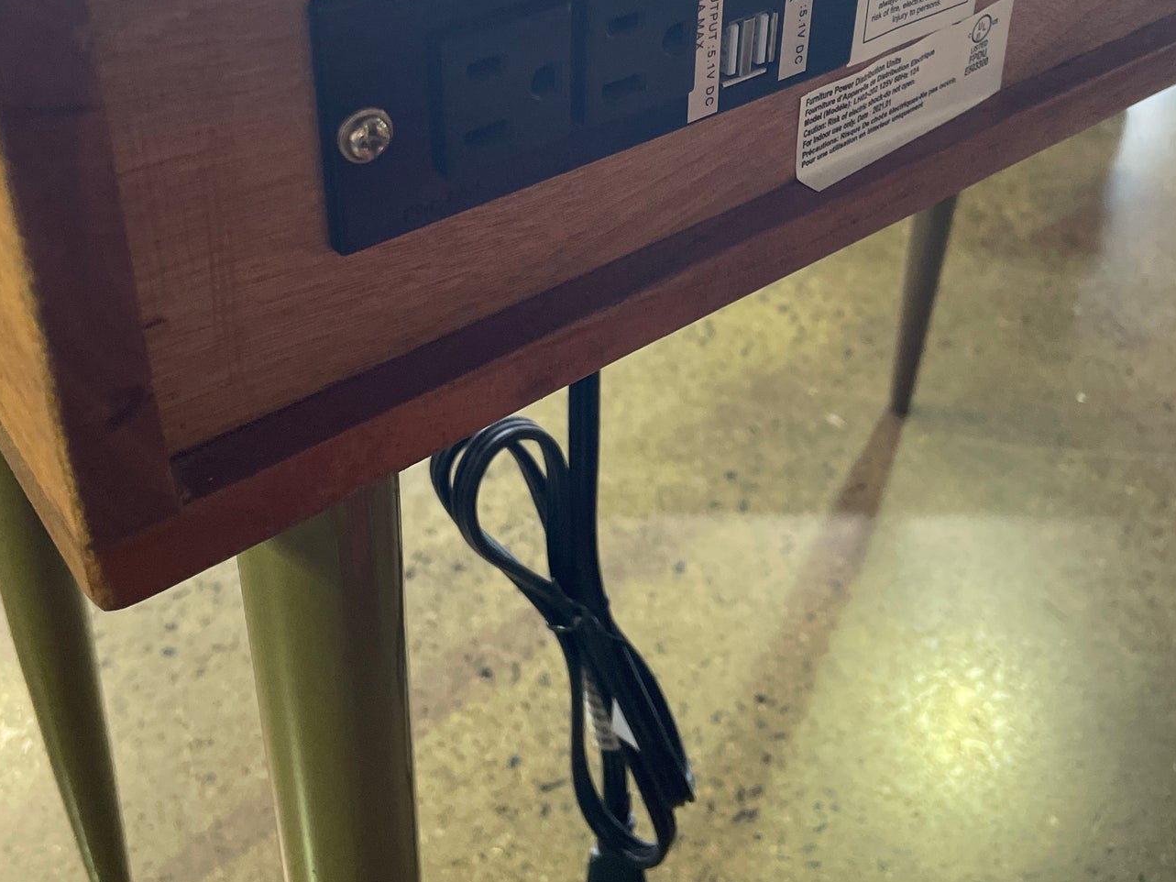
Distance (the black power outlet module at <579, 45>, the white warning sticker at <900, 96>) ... 4.3 inches
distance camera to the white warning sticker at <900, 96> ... 17.8 inches
